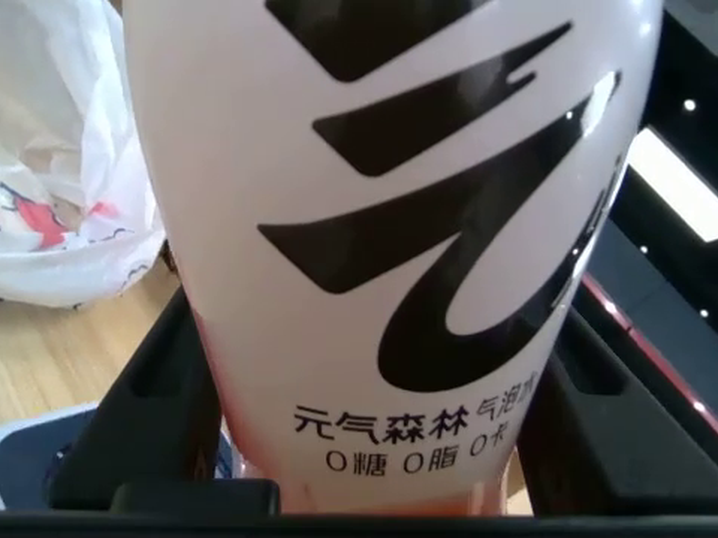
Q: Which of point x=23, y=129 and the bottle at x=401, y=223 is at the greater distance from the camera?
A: point x=23, y=129
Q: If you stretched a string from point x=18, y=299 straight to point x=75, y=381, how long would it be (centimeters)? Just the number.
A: 5
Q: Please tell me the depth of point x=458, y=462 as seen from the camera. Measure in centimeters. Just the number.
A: 8
